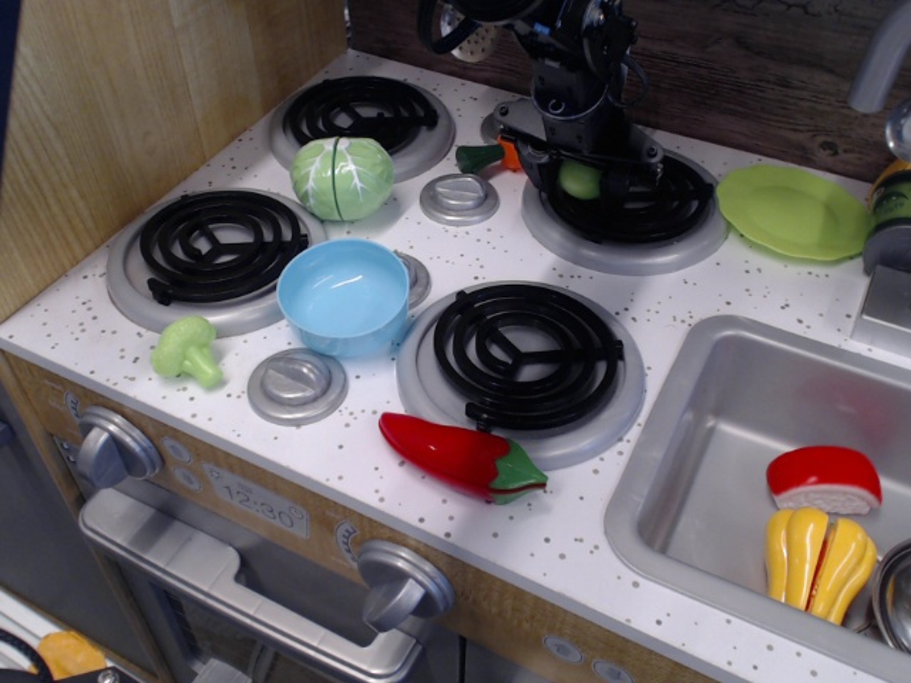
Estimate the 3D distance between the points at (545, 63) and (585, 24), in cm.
4.5
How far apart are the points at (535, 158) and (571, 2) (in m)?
0.163
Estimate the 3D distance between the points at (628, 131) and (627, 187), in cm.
3.2
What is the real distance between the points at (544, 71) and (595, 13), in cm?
5.4
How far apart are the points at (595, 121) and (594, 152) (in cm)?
2.2
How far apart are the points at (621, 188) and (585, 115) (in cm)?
6.7
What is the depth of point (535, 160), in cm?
52.5
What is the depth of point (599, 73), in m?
0.421
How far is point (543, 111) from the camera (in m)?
0.456
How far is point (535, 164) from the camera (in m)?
0.528
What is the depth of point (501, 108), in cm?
51.3
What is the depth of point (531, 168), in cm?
53.4
